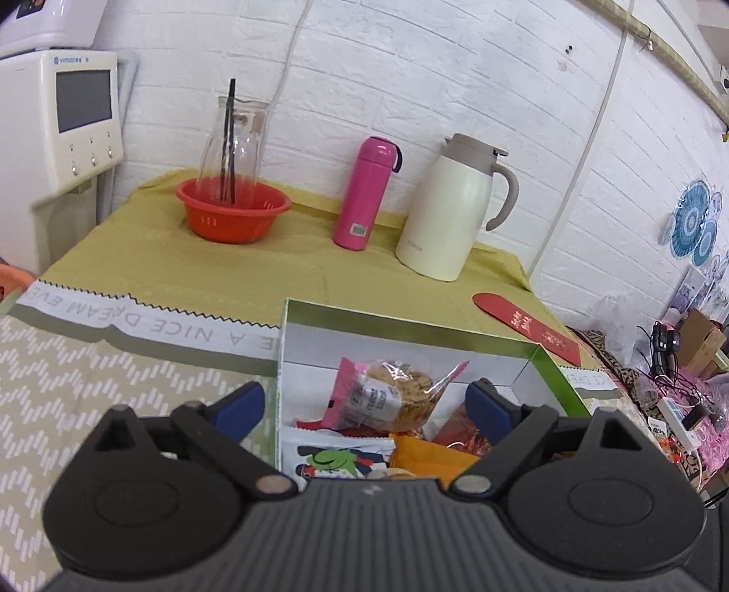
**How much distance separates the camera from the surface at 391,149 (mm)? A rough figure will do.**
521 millimeters

**What's the z-distance of the surface at 341,256 from the camera (mm)? A rough figure will do.**
555 millimeters

**So how far away from us is the surface at 489,320 in this picture (mm)? A rough figure will do.**
533 millimeters

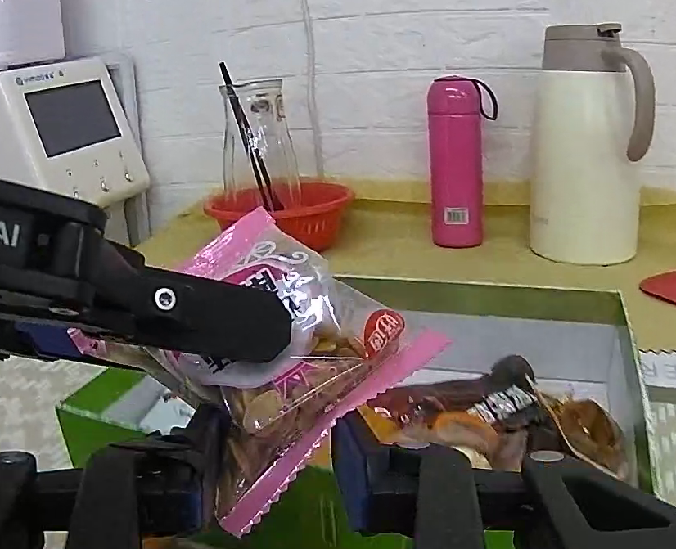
**How much distance separates the camera from the surface at 376,74 (mm)? A rough figure will do.**
764 millimeters

**What's the z-distance of the surface at 105,412 from the camera (mm)? A rough figure will do.**
314 millimeters

**So how far away from us is the surface at 78,217 in this picture (mm)? A rough figure will do.**
102 millimeters

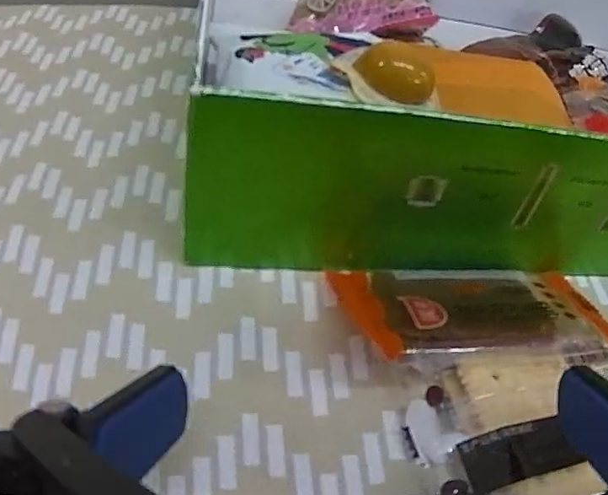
**How much distance separates the camera from the surface at 232,68 (mm)? A rough figure will do.**
228 millimeters

**What's the z-distance of the surface at 43,144 from the camera (mm)? A rough figure will do.**
236 millimeters

**So how far away from us is the surface at 520,217 in this picture (mm)? A rough figure will do.**
202 millimeters

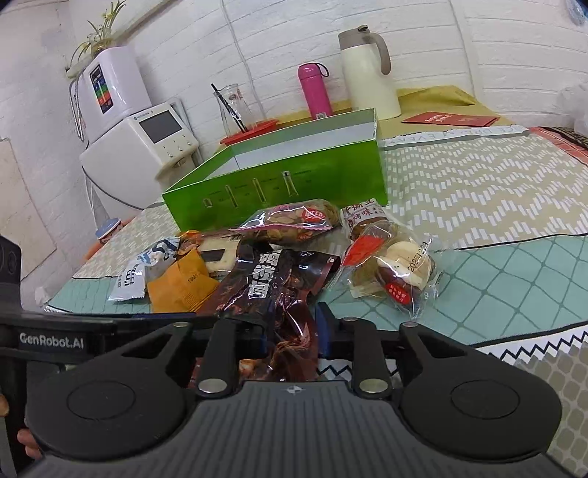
**How much distance separates the camera from the surface at 414,327 (mm)? A rough figure will do.**
87 millimeters

**What's the z-distance of the surface at 152,53 from the camera (mm)? A rough figure will do.**
757 millimeters

**So how far away from us is the surface at 498,184 in this picture (mm)? A rough figure will do.**
224 millimeters

